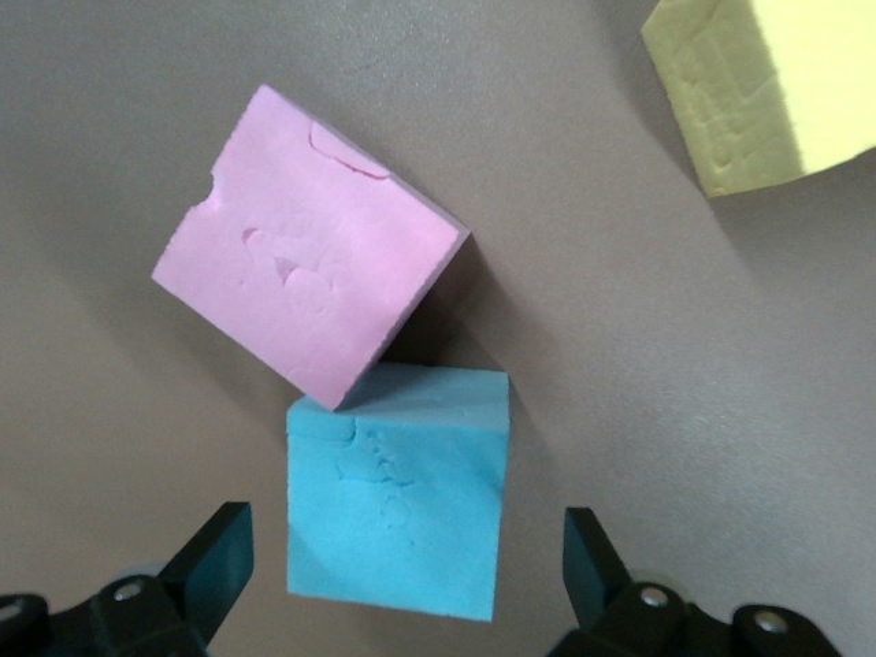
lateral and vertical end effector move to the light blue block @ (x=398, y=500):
0.1 in to the left; 0.7 in up
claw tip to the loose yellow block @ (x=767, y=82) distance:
6.0 in
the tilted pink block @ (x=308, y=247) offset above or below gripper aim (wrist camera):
3.4 in up
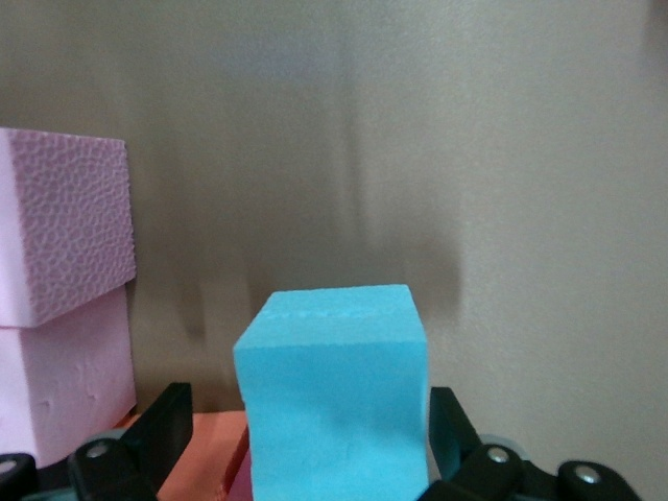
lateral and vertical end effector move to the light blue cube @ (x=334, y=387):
0.4 in to the right; 1.0 in up
